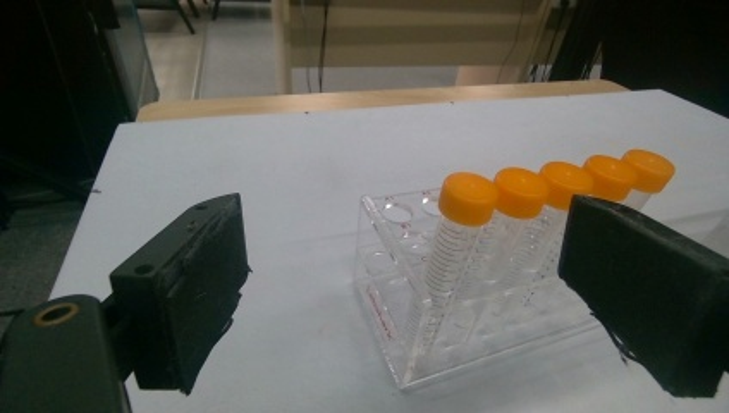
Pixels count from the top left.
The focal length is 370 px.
I'm curious how wide the orange cap at 470,193 is. Tell me briefly.
Answer: Best guess: 0.020 metres.
